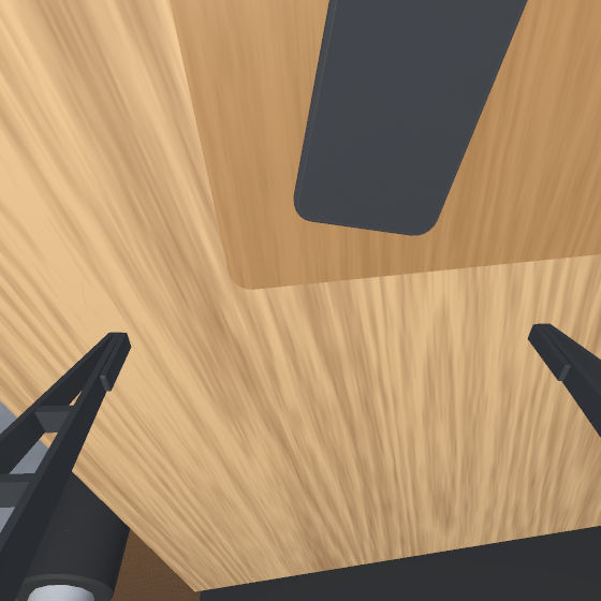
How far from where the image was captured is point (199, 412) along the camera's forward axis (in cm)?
28.3

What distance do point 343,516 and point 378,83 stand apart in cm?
35.8

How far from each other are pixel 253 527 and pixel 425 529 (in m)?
0.167

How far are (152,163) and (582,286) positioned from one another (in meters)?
0.237

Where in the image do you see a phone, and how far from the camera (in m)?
(397,107), 0.167 m

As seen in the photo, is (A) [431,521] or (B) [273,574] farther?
(B) [273,574]

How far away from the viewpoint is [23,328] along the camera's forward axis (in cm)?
23.1

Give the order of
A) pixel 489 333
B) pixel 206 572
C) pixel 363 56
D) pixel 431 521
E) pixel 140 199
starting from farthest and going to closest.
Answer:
1. pixel 206 572
2. pixel 431 521
3. pixel 489 333
4. pixel 140 199
5. pixel 363 56

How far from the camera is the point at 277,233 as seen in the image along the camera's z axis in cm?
20.6

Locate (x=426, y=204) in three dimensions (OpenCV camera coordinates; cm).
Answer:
(5.8, -4.4, 19.2)

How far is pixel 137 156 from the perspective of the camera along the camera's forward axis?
0.180 metres

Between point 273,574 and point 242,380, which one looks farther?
point 273,574

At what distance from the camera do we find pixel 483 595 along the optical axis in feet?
1.442

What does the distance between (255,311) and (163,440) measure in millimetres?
135

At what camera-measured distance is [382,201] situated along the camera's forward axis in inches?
7.48

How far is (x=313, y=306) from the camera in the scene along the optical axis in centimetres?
23.5

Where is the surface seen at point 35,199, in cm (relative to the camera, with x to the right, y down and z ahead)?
(-11.9, -4.6, 18.8)

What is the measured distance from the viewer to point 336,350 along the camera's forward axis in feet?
0.840
